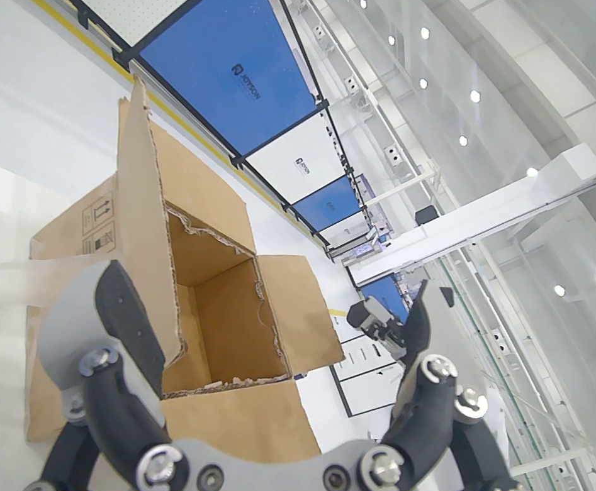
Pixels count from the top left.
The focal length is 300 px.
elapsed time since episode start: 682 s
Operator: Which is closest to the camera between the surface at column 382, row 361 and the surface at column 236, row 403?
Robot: the surface at column 236, row 403
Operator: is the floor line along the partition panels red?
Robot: No, it's yellow
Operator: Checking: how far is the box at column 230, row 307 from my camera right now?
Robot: 543 millimeters
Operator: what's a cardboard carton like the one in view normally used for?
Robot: It's normally used for packing, storing or shipping goods.
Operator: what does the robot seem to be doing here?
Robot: Reaching toward an open cardboard box
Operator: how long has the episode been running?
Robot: It has been running for 682 s.
